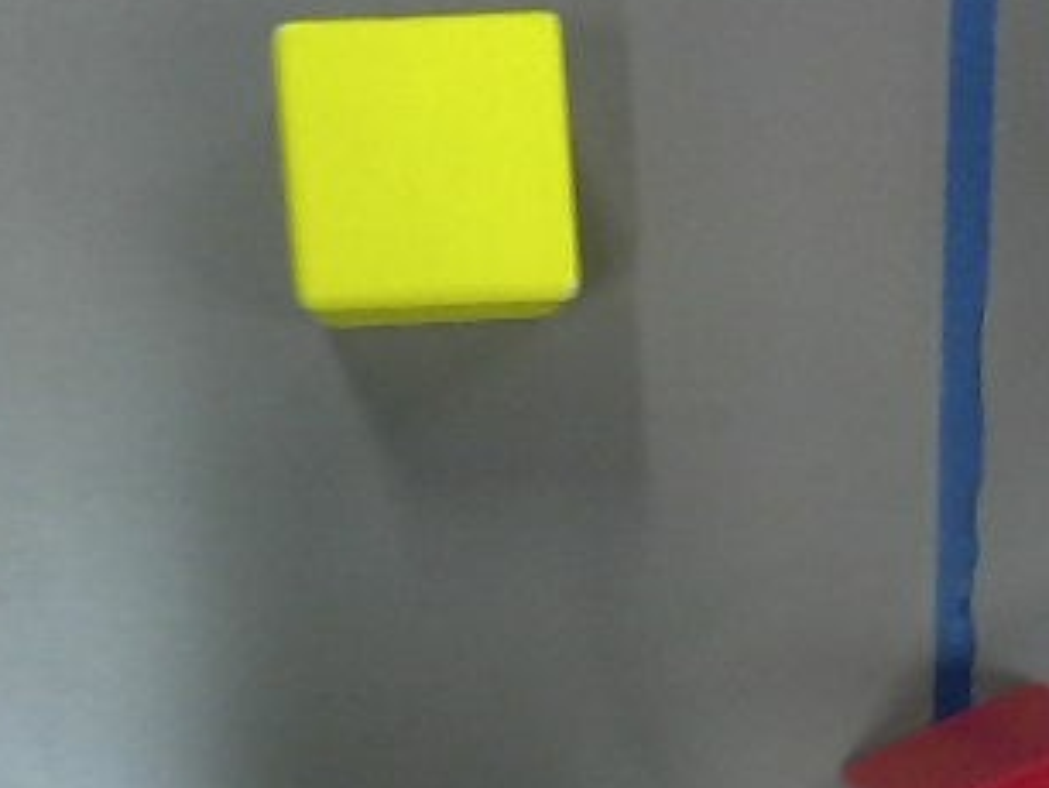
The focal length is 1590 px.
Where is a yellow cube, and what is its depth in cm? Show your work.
Pixel: (423, 125)
Endpoints: (417, 17), (437, 318)
Size in the image = √((437 - 417)² + (318 - 17)²) = 302 px
Actual size ≈ 5.9 cm
Depth = focal length · actual size / size in the image = 1590 · 5.9 / 302 = 31.1 cm
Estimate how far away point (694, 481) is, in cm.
40.0
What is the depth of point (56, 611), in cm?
40.0
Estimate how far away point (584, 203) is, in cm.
38.9
